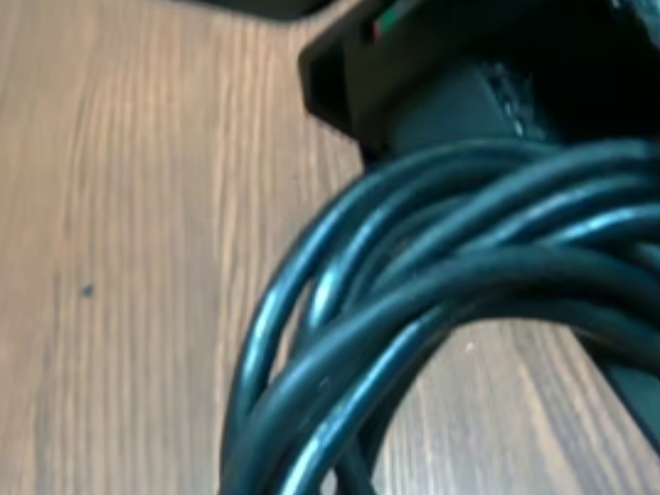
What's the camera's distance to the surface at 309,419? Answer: 9 cm from the camera.
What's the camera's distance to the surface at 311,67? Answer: 16 cm from the camera.
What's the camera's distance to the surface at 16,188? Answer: 60 cm from the camera.
